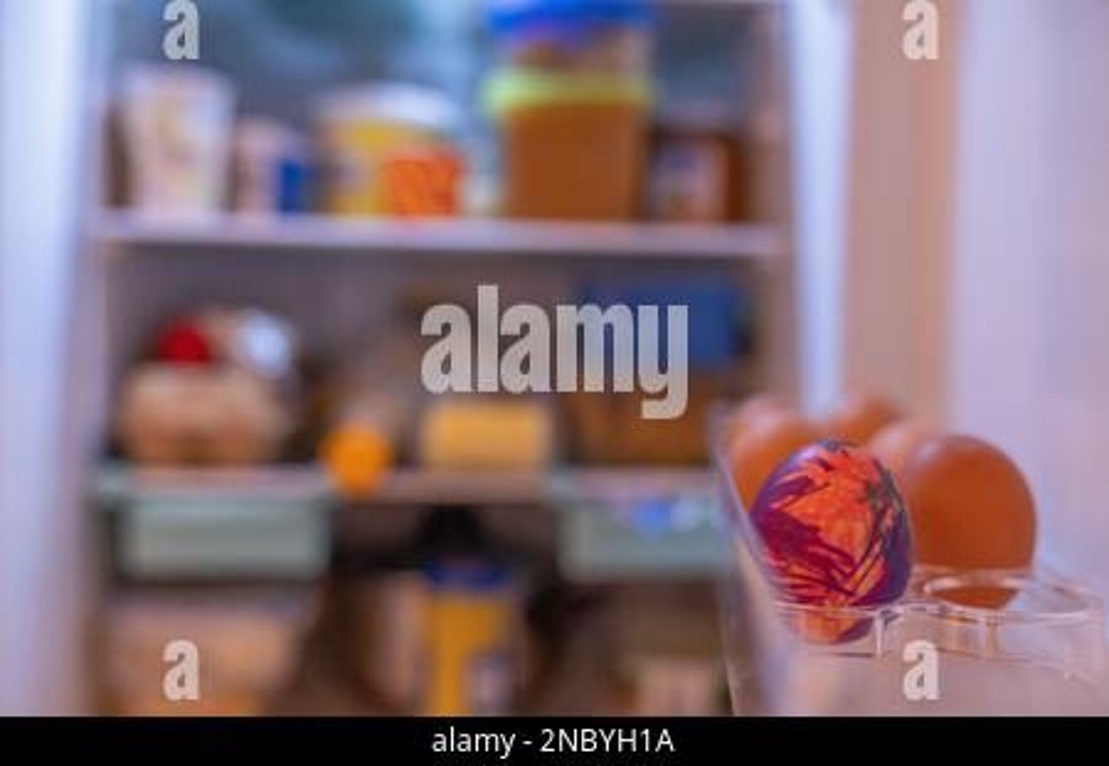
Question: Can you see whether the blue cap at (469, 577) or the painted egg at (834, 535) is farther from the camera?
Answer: The blue cap.

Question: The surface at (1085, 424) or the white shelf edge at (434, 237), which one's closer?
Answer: The surface at (1085, 424).

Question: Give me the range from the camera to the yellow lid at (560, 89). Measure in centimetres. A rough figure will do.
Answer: 120 cm.

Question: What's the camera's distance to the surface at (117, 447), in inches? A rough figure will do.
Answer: 49 in.

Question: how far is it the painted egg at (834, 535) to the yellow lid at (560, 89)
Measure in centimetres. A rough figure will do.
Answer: 62 cm.

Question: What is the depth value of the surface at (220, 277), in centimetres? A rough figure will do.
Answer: 129 cm.

